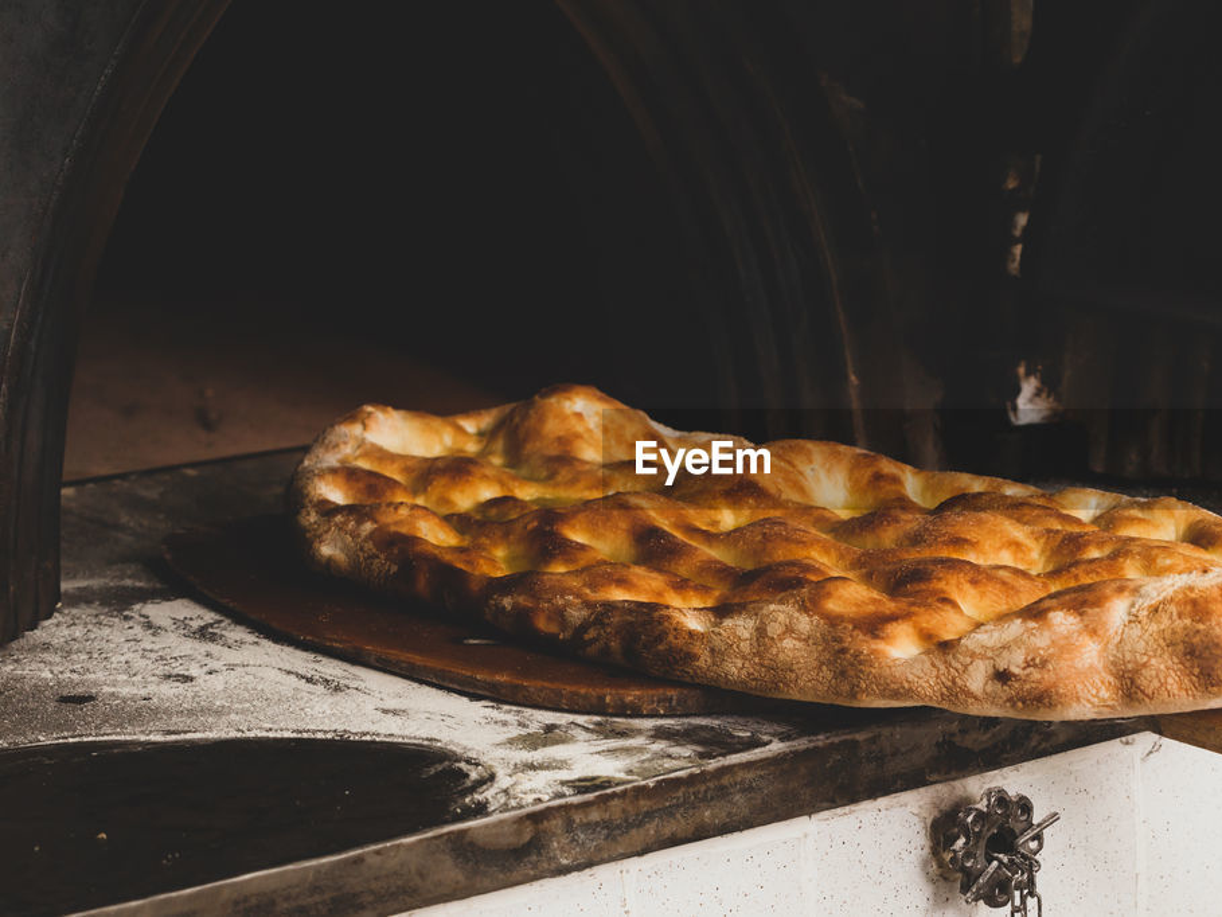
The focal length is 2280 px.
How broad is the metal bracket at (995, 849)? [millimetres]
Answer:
46
